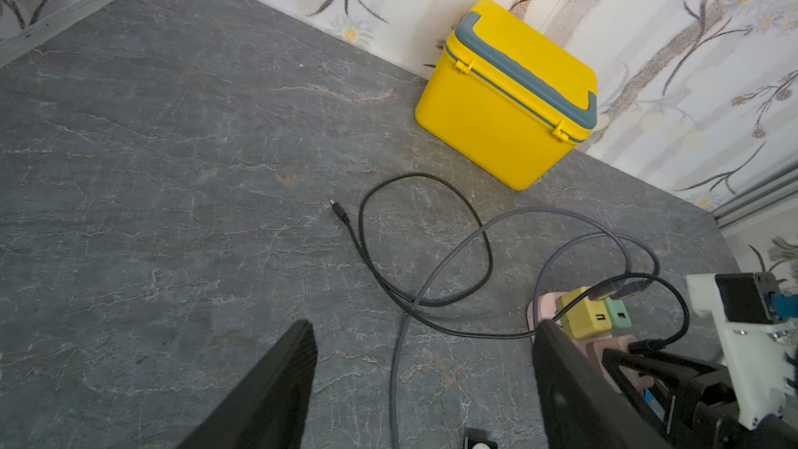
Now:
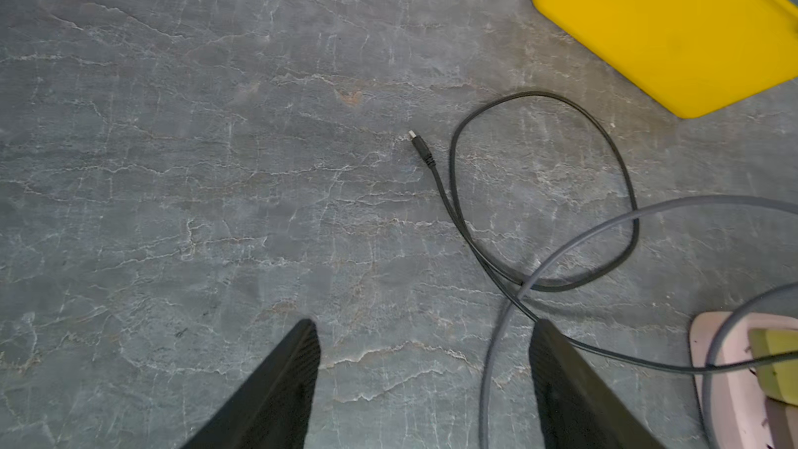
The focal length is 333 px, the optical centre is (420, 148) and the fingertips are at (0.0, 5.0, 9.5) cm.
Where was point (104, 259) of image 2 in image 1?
[75, 304]
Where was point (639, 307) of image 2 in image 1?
[500, 316]
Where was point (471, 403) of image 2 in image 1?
[383, 396]
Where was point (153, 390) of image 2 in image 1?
[111, 411]
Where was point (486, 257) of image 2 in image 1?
[390, 286]
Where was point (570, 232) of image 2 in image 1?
[448, 266]
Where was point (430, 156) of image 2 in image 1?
[346, 217]
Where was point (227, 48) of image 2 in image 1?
[193, 146]
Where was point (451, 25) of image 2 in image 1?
[361, 133]
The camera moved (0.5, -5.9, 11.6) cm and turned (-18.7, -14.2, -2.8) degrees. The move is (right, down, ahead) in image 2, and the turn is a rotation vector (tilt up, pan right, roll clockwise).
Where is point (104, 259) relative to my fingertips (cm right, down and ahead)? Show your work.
Match in image 1: (75, 304)
Lens distortion: small
Without the rotation = (75, 304) rotated by (18.7, 14.2, 2.8) degrees = (227, 159)
Parallax in x = 227 - 104 = 123 px
Pixels from centre = 227 - 420 = -193 px
Depth = (focal length · move right - pixels from centre · move ahead) / parallax = (333 · 0.5 - (-193) · 11.6) / 123 = (166.5 - (-2238.8)) / 123 = 2405.3 / 123 = 19.6 cm
Right of the camera ≈ -18.7 cm
Down from the camera ≈ 6.1 cm
Offset = (right, down, depth) - fingertips = (-18.7, 6.1, 19.6) - (0.0, 5.0, 9.5) = (-18.7, 1.1, 10.1) cm
If I closed now, would that point be between the fingertips? no
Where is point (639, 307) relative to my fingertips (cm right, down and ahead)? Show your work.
Match in image 1: (500, 316)
Lens distortion: small
Without the rotation = (500, 316) rotated by (18.7, 14.2, 2.8) degrees = (575, 209)
Parallax in y = 209 - 307 = -98 px
Pixels from centre = 209 - 148 = 61 px
Depth = (focal length · move down - pixels from centre · move ahead) / parallax = (333 · (-5.9) - 61 · 11.6) / (-98) = (-1964.7 - 707.6) / (-98) = -2672.3 / (-98) = 27.3 cm
Right of the camera ≈ 18.0 cm
Down from the camera ≈ 12.2 cm
Offset = (right, down, depth) - fingertips = (18.0, 12.2, 27.3) - (0.0, 5.0, 9.5) = (18.0, 7.2, 17.8) cm
If I closed now, would that point be between the fingertips? no
